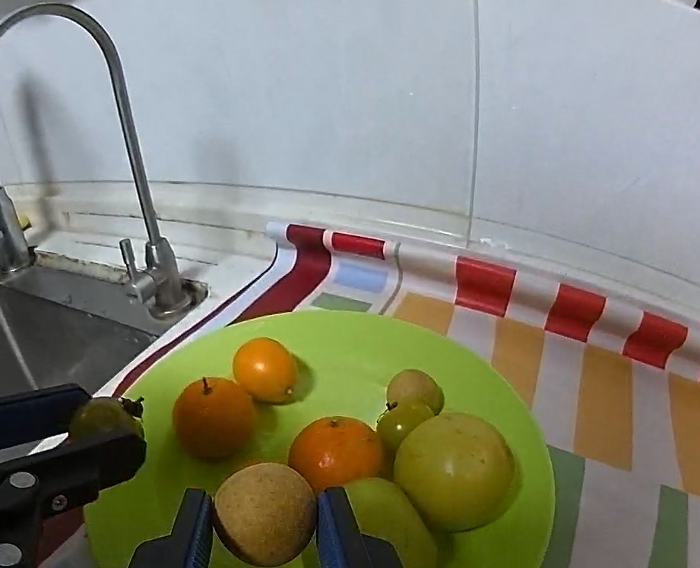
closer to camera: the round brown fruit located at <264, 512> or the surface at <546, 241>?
The round brown fruit located at <264, 512>

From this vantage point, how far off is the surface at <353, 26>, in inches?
11.7 inches

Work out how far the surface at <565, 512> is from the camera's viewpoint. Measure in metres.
0.190 metres

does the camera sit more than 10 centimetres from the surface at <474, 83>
Yep

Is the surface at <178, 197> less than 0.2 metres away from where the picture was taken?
Nope

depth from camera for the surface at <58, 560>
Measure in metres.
0.152 metres

